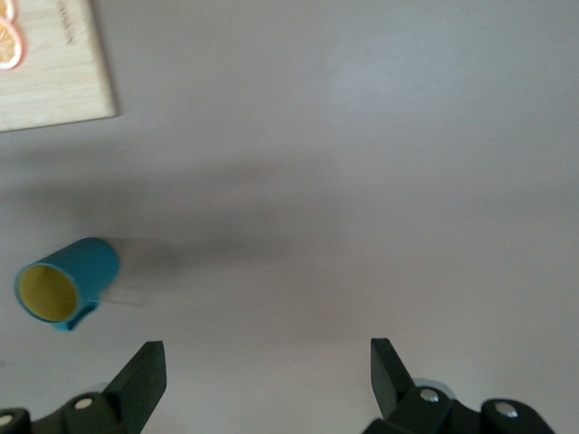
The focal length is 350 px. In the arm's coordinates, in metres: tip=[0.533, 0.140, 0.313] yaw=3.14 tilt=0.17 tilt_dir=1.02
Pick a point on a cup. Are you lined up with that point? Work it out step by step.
Cup: pixel (59, 288)
Going straight down, the gripper lands at: (301, 203)
Offset right in the picture ≈ -0.315 m
Offset up in the picture ≈ -0.105 m
Picture right, in the arm's axes = (cos(yaw), sin(yaw)) = (cos(3.14), sin(3.14)) = (-1.000, 0.002)
Picture up, in the arm's axes = (-sin(yaw), cos(yaw)) = (-0.002, -1.000)
Move = offset right × picture right + offset up × picture up = -0.315 × (-1.000, 0.002) + (-0.105) × (-0.002, -1.000) = (0.315, 0.104) m
New position = tip + move = (0.533, 0.140) + (0.315, 0.104) = (0.848, 0.244) m
Length of the move = √(0.315² + 0.104²) = 0.332 m
Lined up (within 0.02 m)? 0.332 ≥ 0.02, so no
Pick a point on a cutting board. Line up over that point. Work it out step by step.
Cutting board: pixel (59, 85)
Going straight down, the gripper lands at: (301, 203)
Offset right in the picture ≈ -0.291 m
Offset up in the picture ≈ 0.150 m
Picture right, in the arm's axes = (cos(yaw), sin(yaw)) = (cos(3.14), sin(3.14)) = (-1.000, 0.002)
Picture up, in the arm's axes = (-sin(yaw), cos(yaw)) = (-0.002, -1.000)
Move = offset right × picture right + offset up × picture up = -0.291 × (-1.000, 0.002) + 0.150 × (-0.002, -1.000) = (0.291, -0.151) m
New position = tip + move = (0.533, 0.140) + (0.291, -0.151) = (0.824, -0.011) m
Length of the move = √(0.291² + (-0.151)²) = 0.328 m
Lined up before the move (within 0.02 m)? 0.328 ≥ 0.02, so no
